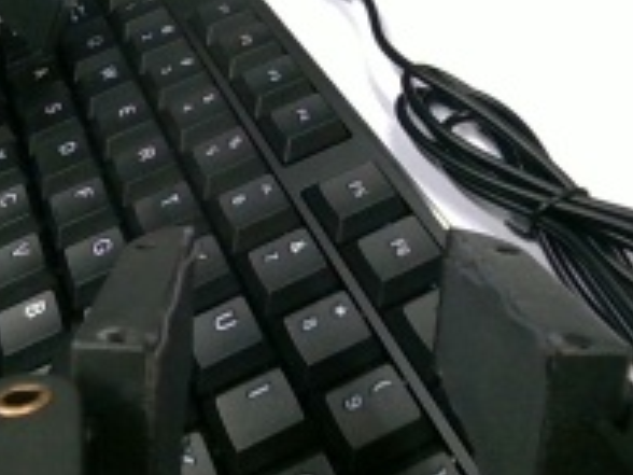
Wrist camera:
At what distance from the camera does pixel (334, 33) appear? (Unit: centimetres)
23.6 centimetres

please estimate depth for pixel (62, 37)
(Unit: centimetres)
21.7 centimetres

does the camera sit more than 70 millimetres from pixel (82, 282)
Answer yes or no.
yes

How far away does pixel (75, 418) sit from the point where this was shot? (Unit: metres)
0.063 metres

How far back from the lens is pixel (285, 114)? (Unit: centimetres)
18.1 centimetres

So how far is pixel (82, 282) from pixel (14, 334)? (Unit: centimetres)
1.9 centimetres

